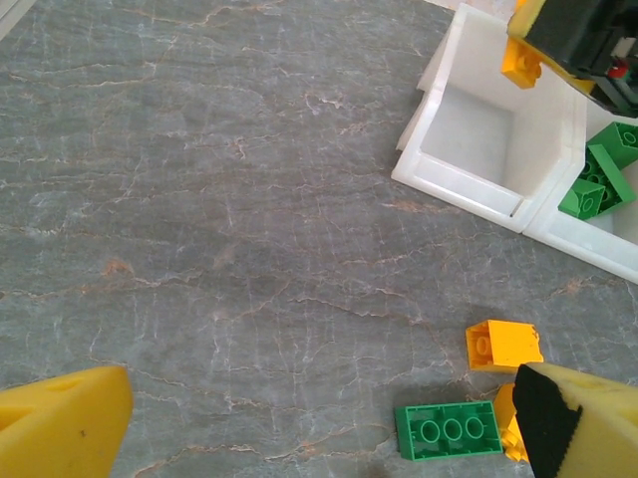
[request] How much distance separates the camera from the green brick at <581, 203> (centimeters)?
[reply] That's 36.0 cm.
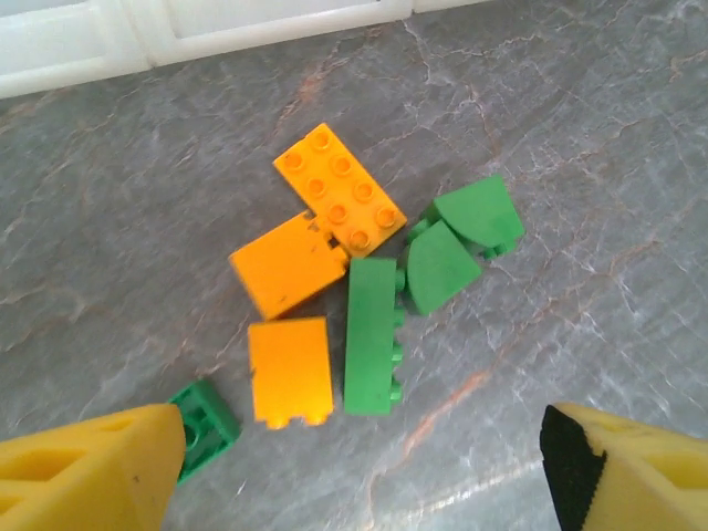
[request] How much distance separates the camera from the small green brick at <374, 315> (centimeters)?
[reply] That's 17.9 cm.
